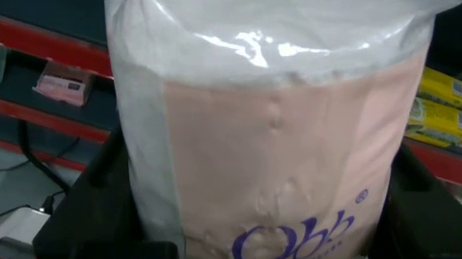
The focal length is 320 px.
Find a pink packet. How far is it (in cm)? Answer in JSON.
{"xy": [64, 84], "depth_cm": 74.8}
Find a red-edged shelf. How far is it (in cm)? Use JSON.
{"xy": [10, 26], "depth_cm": 40.2}
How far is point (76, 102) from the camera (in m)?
0.756
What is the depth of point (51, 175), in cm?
110.2
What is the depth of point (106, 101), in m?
0.772
